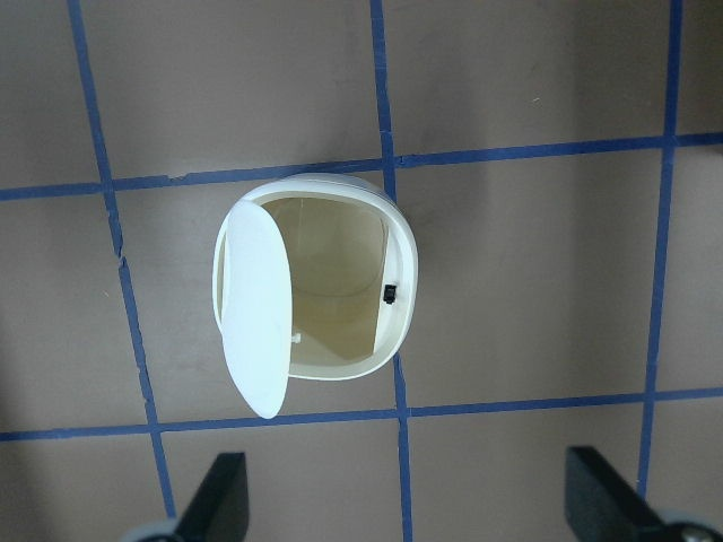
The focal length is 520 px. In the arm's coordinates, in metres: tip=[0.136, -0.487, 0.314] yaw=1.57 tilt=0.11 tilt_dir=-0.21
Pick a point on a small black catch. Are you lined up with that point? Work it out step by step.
Small black catch: pixel (389, 296)
Spot straight below the gripper: (389, 304)
Offset right in the picture ~ -0.001 m
Offset up in the picture ~ 0.006 m
Picture right, in the arm's axes = (cos(yaw), sin(yaw)) = (cos(1.57), sin(1.57)) = (0.001, 1.000)
Picture up, in the arm's axes = (-sin(yaw), cos(yaw)) = (-1.000, 0.001)
Move = offset right * picture right + offset up * picture up = -0.001 * (0.001, 1.000) + 0.006 * (-1.000, 0.001) = (-0.006, -0.001) m
New position = tip + move = (0.136, -0.487) + (-0.006, -0.001) = (0.130, -0.488) m
Distance to move = sqrt((-0.006)**2 + (-0.001)**2) = 0.006 m
Lined up (within 0.02 m)? 0.006 < 0.02, so yes
